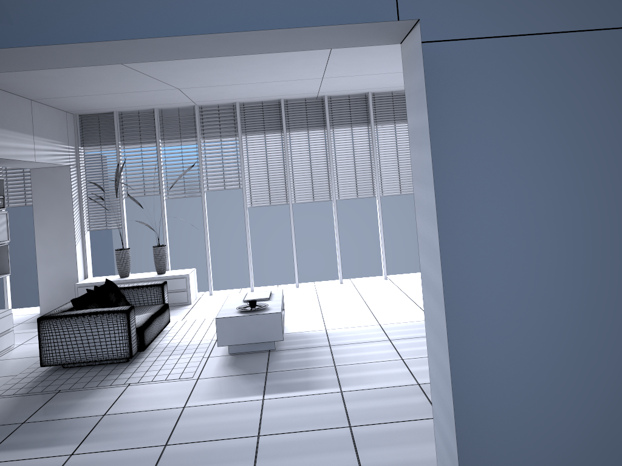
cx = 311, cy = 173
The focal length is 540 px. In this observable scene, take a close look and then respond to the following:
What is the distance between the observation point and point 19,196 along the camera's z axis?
8.60 m

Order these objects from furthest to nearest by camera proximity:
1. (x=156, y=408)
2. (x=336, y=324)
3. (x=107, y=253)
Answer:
(x=107, y=253)
(x=336, y=324)
(x=156, y=408)

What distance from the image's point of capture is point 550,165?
2.48 metres

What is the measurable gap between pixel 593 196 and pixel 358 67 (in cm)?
461

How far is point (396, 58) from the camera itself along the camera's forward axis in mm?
6466

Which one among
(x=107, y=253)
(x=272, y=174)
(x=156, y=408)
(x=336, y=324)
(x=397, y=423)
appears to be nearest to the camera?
(x=397, y=423)

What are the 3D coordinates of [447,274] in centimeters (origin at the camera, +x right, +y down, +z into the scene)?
(62, 46, 244)

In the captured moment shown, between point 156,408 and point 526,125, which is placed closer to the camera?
point 526,125

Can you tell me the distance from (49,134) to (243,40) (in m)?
6.39

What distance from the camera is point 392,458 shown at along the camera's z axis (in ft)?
10.1

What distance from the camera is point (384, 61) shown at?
21.6 feet

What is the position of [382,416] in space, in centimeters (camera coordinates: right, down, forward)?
(49, 165, 364)

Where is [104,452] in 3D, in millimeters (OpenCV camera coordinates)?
(-1333, 1799, 3450)

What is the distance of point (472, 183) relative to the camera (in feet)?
8.07

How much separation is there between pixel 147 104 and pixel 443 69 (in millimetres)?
6557

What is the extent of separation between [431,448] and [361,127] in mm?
6144

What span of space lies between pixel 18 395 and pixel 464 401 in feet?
13.1

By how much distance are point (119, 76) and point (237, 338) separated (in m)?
3.27

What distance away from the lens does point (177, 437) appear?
3572 millimetres

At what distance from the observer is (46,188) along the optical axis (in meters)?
8.20

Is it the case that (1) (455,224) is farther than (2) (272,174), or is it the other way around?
(2) (272,174)

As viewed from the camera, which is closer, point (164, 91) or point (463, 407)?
point (463, 407)

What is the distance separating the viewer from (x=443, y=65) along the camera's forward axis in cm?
247
